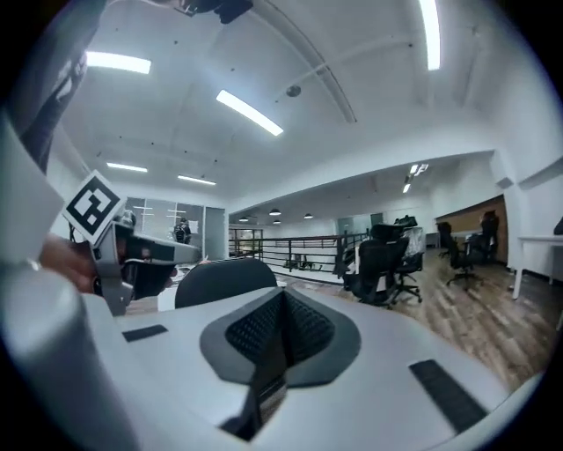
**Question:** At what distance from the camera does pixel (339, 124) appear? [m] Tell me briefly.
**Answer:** From where the picture was taken, pixel (339, 124) is about 2.59 metres away.

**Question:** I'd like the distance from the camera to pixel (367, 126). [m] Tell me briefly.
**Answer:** In camera coordinates, pixel (367, 126) has a depth of 2.20 metres.

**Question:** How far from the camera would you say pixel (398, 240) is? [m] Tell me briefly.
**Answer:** From where the picture was taken, pixel (398, 240) is about 0.94 metres away.

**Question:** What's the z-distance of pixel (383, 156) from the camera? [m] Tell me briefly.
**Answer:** In this image, the depth of pixel (383, 156) is roughly 2.02 metres.

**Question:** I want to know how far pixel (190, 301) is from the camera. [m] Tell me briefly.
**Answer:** The depth of pixel (190, 301) is 0.36 metres.

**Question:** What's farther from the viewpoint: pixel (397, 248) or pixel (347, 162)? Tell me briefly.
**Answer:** From the camera's viewpoint, the farther of pixel (397, 248) and pixel (347, 162) is pixel (347, 162).

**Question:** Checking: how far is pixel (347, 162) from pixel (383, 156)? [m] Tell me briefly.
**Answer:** The Euclidean distance from pixel (347, 162) to pixel (383, 156) measures 0.75 metres.

